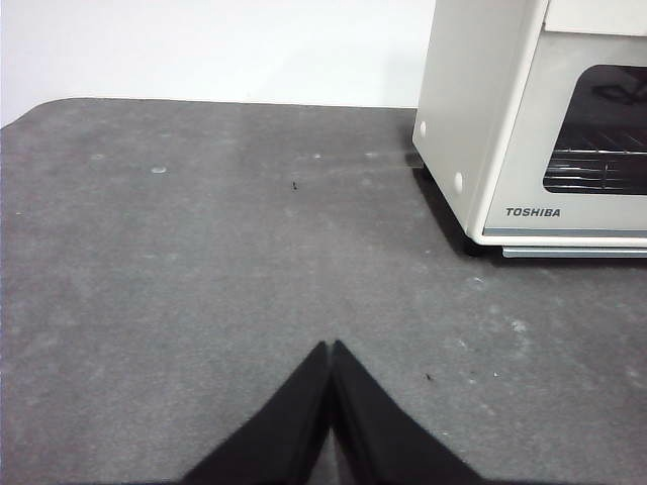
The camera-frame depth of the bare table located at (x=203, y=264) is 13.9 in.
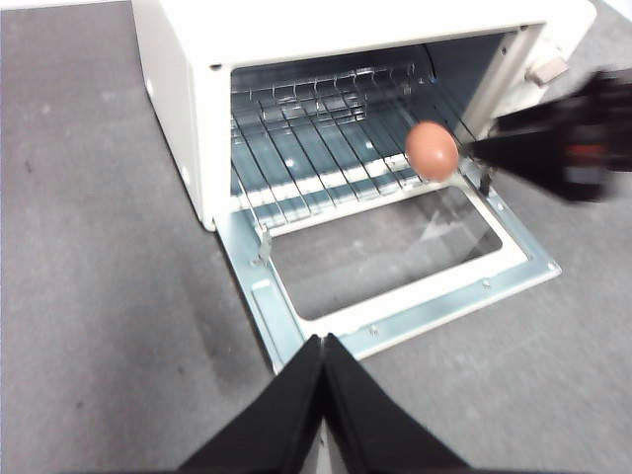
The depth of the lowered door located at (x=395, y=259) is 18.1 in.
